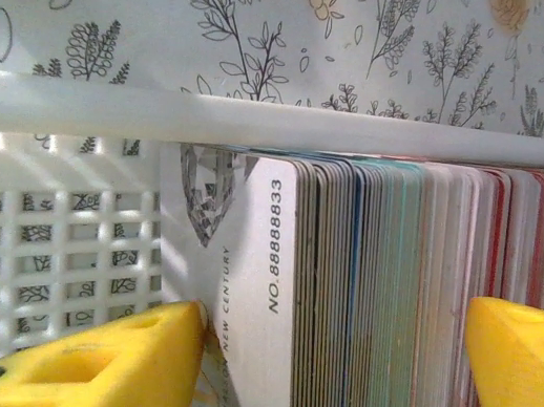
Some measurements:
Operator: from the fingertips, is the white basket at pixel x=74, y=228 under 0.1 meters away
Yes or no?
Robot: Yes
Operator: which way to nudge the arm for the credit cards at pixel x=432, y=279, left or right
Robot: Right, I think.
